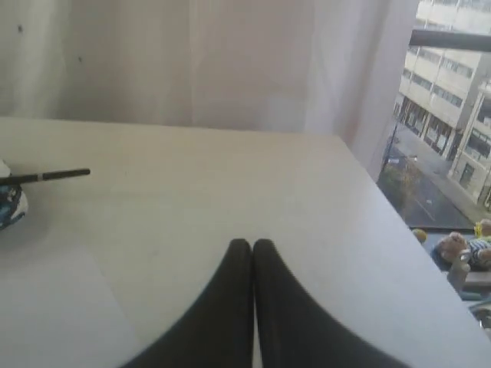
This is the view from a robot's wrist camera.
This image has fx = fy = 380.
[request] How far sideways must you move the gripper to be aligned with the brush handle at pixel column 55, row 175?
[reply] left: 0.232 meters
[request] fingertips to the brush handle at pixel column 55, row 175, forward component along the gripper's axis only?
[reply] 0.342 meters
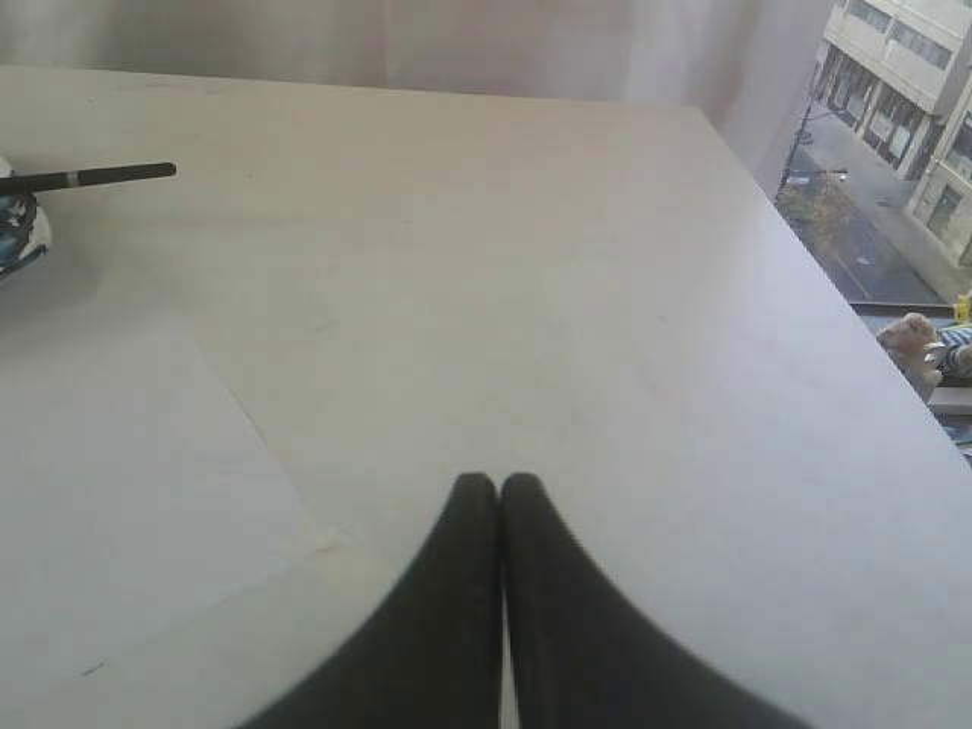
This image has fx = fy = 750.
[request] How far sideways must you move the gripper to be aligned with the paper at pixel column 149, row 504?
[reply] left: 0.131 meters
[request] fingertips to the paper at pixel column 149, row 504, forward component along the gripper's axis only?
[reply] 0.155 meters
